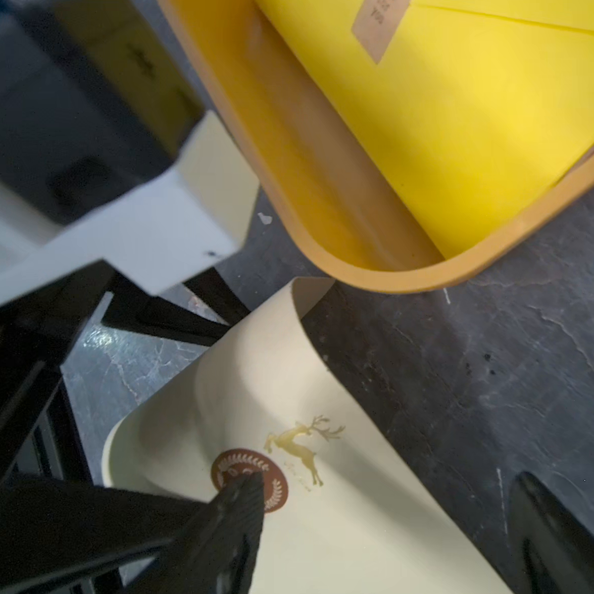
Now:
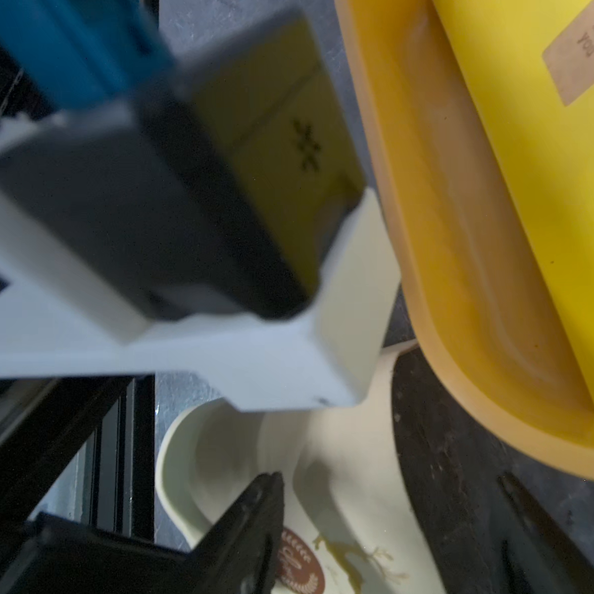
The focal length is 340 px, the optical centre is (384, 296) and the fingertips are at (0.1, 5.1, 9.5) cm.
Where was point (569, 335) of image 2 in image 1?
[428, 232]
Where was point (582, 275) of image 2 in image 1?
[423, 186]
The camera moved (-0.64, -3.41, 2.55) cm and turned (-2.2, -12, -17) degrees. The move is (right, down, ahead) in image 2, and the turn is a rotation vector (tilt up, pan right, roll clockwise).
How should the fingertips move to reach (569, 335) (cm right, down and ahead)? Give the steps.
Match in image 1: (428, 232)
Lens distortion: small, but non-square pixels can throw off triangulation
Depth by eye ≈ 12.3 cm
Right of the camera = (x − centre x) × depth / focal length = (569 − 384) × 12.3 / 340 = 6.7 cm
Down from the camera = (y − centre y) × depth / focal length = (335 − 296) × 12.3 / 340 = 1.4 cm
From the fingertips = (right, down, depth) − fingertips = (6.7, 1.4, 12.3) − (0.1, 5.1, 9.5) = (6.6, -3.7, 2.8) cm
Between the fingers? no
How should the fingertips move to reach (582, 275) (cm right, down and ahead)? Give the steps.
Match in image 1: (423, 186)
Lens distortion: small, but non-square pixels can throw off triangulation
Depth by eye ≈ 12.0 cm
Right of the camera = (x − centre x) × depth / focal length = (582 − 384) × 12.0 / 340 = 7.0 cm
Down from the camera = (y − centre y) × depth / focal length = (275 − 296) × 12.0 / 340 = -0.7 cm
From the fingertips = (right, down, depth) − fingertips = (7.0, -0.7, 12.0) − (0.1, 5.1, 9.5) = (6.9, -5.8, 2.5) cm
Between the fingers? no
